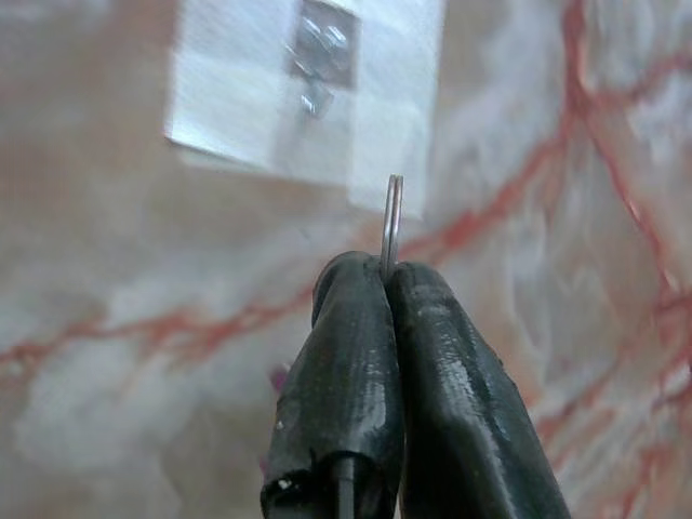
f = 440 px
Q1. Estimate how far the spot at pixel (x=262, y=373) lies from the spot at pixel (x=516, y=311) in the physical scene. A rough figure will do.
A1. 5 in

Q2. Estimate how far the spot at pixel (x=316, y=125) lies from the spot at pixel (x=77, y=413) in the physical scene. A rough figure will do.
A2. 5 in

Q3. Estimate how far the spot at pixel (x=129, y=221) lies from the spot at pixel (x=526, y=88) in the physical scene. A rough figure will do.
A3. 7 in

Q4. From where this photo was taken, how far away is the spot at pixel (x=262, y=373)? A rough figure will do.
A4. 7 in

Q5. the depth at the spot at pixel (x=77, y=413)? A rough figure will do.
A5. 6 in

Q6. Which is the closer of the two, the spot at pixel (x=223, y=121) or the spot at pixel (x=516, y=311)?
A6. The spot at pixel (x=223, y=121)

